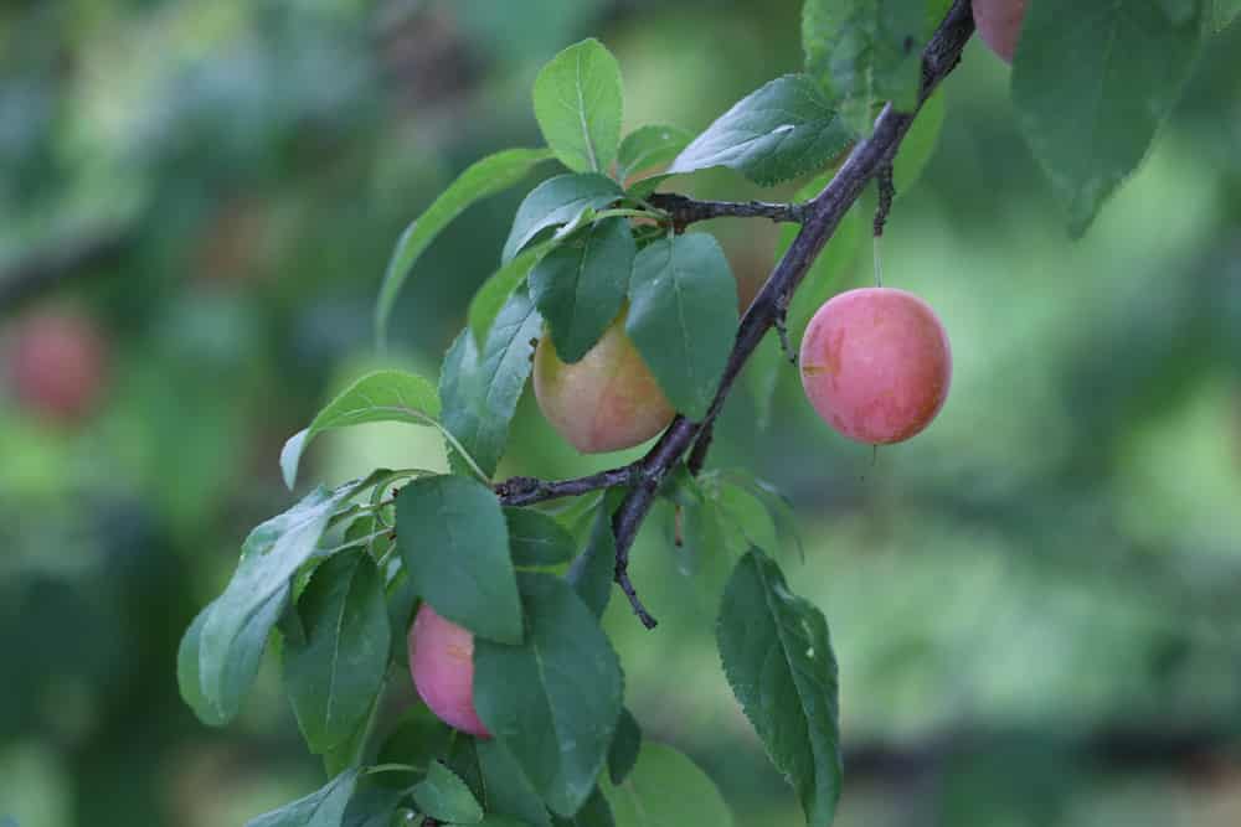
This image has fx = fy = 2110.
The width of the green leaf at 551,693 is 1.0 in.
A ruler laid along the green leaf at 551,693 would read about 1.7 in.
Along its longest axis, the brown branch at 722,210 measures 1.2 in.
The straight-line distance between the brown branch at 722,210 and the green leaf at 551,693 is 4.1 in.
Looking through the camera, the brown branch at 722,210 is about 16.4 in away.
